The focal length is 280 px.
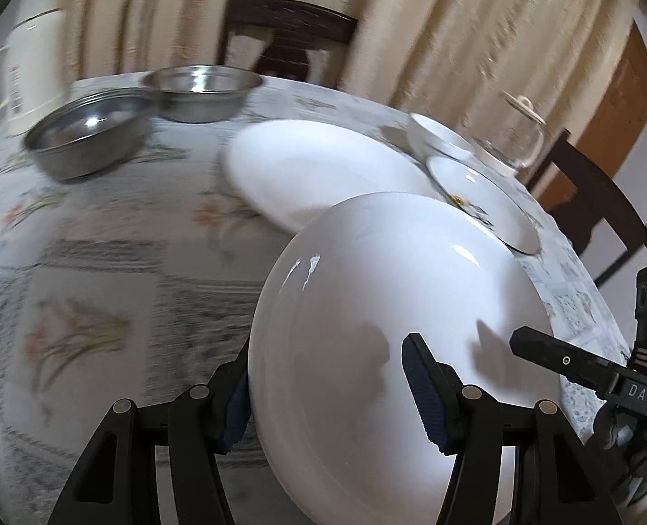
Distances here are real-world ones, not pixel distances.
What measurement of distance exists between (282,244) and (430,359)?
0.130 meters

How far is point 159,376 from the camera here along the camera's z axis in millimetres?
111

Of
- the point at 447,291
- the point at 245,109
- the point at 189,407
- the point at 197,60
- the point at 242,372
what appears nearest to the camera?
the point at 189,407

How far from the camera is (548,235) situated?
0.408m

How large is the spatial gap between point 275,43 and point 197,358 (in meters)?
0.802

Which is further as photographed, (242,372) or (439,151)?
(439,151)

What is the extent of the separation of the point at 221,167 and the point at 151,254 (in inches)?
4.48

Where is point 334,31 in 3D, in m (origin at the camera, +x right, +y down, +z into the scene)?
(0.022, -0.636, 0.573)

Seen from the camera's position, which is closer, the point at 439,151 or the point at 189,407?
the point at 189,407

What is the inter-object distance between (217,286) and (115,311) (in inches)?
2.55

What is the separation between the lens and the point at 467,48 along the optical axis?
62.7cm

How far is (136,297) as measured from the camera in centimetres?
13.2

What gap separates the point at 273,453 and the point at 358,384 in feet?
0.184

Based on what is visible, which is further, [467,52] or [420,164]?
[467,52]

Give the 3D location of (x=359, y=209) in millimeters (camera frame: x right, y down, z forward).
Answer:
(19, -29, 148)

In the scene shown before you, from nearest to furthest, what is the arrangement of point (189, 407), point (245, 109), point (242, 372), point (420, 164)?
point (189, 407) < point (242, 372) < point (245, 109) < point (420, 164)

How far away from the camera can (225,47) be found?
1.866 feet

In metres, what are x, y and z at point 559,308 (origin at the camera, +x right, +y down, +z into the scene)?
(0.302, 0.059, 0.258)

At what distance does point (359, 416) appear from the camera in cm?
11.1

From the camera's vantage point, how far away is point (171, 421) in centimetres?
6.0

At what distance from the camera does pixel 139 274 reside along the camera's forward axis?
14.2 cm

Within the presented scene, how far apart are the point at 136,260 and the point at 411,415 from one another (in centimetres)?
18.0

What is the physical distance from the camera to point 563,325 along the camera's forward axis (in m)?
0.239
